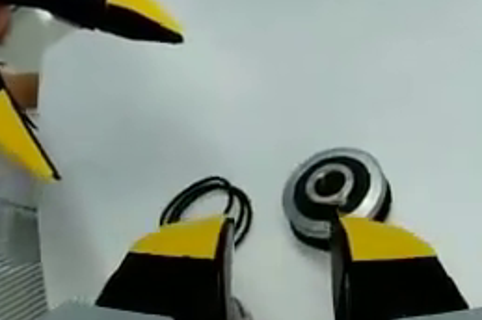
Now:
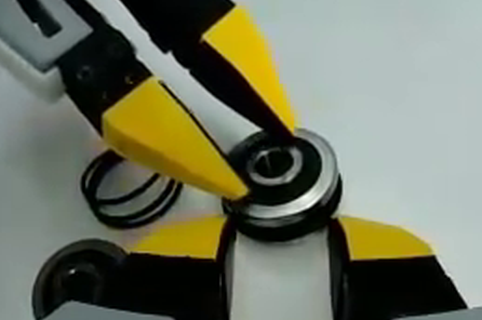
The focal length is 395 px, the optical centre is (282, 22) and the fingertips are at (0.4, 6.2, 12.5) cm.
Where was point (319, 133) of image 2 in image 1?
[363, 149]
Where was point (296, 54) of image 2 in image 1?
[326, 74]
